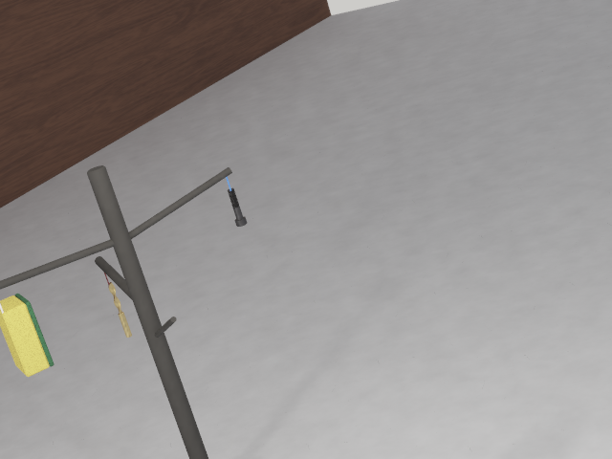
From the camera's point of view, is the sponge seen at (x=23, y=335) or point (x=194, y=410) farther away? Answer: My answer is point (x=194, y=410).
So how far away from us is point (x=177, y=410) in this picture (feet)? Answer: The depth is 5.2 feet.
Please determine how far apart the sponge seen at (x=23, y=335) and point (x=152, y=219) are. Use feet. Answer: The distance is about 0.7 feet.
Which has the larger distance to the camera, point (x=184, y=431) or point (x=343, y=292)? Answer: Point (x=343, y=292) is further.
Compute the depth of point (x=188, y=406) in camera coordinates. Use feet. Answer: Around 5.2 feet.
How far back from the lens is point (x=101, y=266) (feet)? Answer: I'd estimate 5.5 feet.
